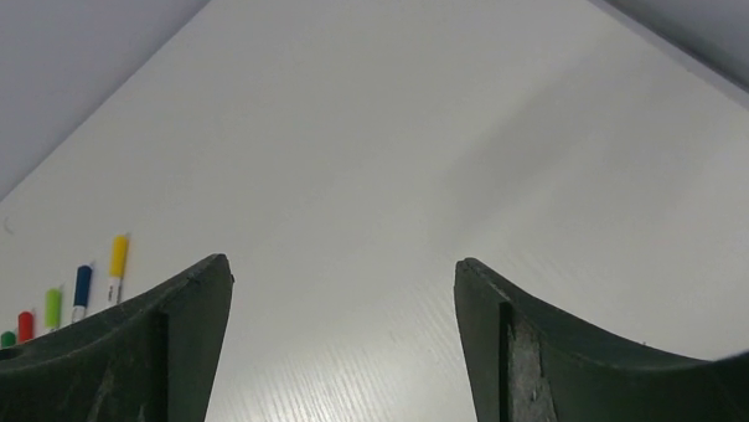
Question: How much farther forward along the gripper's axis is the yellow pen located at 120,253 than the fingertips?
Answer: around 184 millimetres

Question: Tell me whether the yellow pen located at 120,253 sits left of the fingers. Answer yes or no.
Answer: yes

